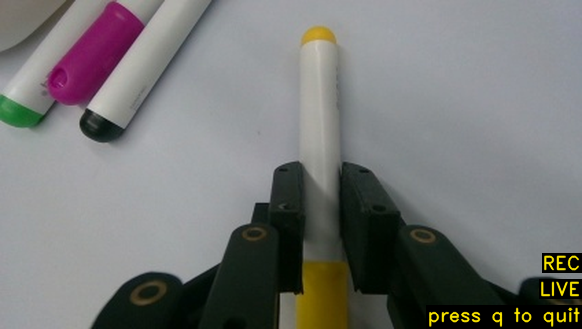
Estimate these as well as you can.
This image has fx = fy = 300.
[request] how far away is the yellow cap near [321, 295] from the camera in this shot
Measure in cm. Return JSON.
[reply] {"answer_cm": 8.1}
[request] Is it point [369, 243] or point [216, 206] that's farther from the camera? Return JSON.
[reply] {"answer": "point [216, 206]"}
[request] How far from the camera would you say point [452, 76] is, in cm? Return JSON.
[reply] {"answer_cm": 12.2}
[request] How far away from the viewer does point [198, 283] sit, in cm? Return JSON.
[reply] {"answer_cm": 6.3}
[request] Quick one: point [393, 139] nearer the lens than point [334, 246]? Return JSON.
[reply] {"answer": false}
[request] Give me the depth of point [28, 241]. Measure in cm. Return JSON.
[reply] {"answer_cm": 11.9}
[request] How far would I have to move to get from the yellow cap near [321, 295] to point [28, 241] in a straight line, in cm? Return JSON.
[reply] {"answer_cm": 12.1}
